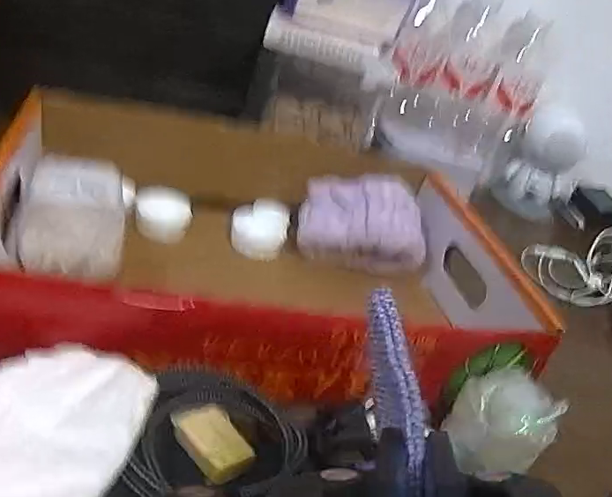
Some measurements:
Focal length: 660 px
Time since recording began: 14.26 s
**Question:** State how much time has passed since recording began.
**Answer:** 14.26 s

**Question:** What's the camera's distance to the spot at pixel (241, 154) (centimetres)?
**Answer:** I'd say 49.8cm.

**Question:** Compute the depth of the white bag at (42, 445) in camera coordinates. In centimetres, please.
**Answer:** The white bag at (42, 445) sits about 23.1cm away.

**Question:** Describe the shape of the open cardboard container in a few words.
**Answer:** Rectangular and shallow

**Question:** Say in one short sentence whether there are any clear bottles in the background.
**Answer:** Yes, there are clear bottles in the background.

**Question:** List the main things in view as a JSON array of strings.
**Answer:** ["open cardboard box", "folded purple cloth", "folded beige cloth", "small white round objects", "clear bottles", "white cable", "coiled black cable", "yellow block", "translucent plastic bag", "white item at lower left", "purple textured gripper finger"]

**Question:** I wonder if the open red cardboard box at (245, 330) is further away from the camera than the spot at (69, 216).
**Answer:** no

